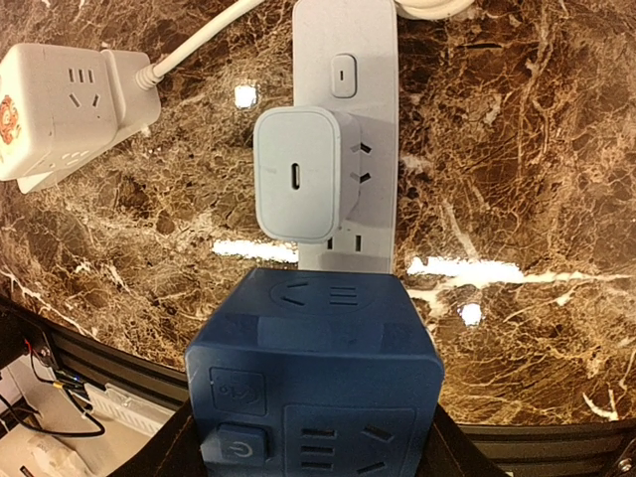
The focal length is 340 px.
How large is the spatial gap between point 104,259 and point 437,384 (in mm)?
262

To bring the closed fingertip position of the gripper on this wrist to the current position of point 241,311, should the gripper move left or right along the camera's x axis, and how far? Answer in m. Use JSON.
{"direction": "left", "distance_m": 0.018}

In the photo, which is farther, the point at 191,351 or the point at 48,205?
the point at 48,205

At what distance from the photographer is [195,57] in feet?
0.552

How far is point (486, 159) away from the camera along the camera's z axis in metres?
0.144

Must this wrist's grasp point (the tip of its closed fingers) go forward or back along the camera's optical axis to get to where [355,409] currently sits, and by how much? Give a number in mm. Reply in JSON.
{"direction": "back", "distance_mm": 23}

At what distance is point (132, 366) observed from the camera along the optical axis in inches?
11.01

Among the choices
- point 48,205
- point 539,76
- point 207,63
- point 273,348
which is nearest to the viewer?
point 273,348

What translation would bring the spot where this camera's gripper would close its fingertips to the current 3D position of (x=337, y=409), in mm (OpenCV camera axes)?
(6, -13, -23)

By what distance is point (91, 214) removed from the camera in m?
0.232

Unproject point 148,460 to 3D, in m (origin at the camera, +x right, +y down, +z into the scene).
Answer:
(-0.034, 0.047, 0.056)

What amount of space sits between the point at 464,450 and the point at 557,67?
164 mm

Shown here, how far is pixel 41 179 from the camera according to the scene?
19.9cm

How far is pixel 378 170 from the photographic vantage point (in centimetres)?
13.5

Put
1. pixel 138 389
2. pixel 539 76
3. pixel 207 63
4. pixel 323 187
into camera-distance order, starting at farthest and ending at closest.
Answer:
pixel 138 389, pixel 207 63, pixel 539 76, pixel 323 187

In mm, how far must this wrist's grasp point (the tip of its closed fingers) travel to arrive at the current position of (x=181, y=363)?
195

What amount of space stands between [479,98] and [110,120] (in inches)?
7.31

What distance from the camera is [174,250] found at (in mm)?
215

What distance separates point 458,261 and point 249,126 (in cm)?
13.0

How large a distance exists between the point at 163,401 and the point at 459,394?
0.261 m

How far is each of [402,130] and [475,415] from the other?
0.613 feet

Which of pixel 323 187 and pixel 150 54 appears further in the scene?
pixel 150 54

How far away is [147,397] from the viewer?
29.0 centimetres

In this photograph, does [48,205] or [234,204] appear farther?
[48,205]

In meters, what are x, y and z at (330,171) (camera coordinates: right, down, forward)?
(0.006, -0.020, 0.098)

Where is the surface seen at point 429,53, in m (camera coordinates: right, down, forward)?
(0.056, -0.087, 0.136)

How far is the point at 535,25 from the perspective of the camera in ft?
0.375
